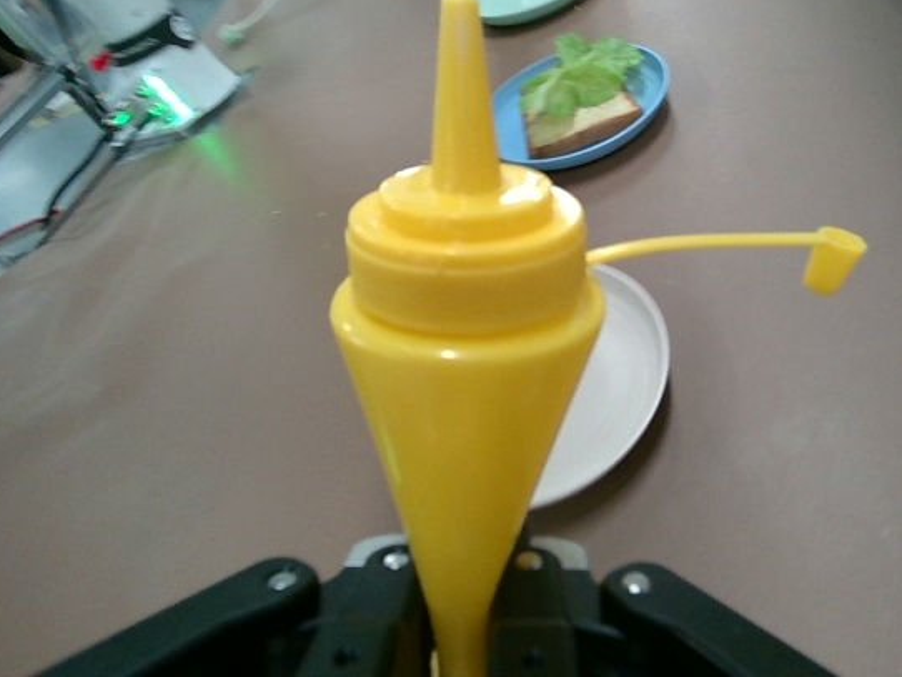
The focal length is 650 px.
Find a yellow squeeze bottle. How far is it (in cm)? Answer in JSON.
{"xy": [466, 311], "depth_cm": 9.3}
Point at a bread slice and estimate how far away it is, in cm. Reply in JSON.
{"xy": [551, 135], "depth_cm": 61.3}
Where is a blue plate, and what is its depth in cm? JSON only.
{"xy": [648, 82], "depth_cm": 62.2}
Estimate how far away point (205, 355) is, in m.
0.603
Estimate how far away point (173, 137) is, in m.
1.008
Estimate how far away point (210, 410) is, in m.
0.547
